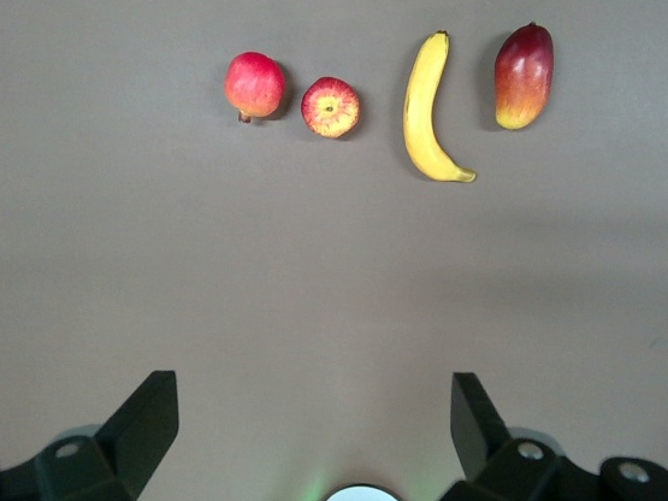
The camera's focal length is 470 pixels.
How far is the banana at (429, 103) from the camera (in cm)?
59.0
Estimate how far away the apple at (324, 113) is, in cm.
56.7
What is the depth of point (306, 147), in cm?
64.2
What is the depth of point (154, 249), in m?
0.689
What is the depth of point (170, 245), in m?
0.685
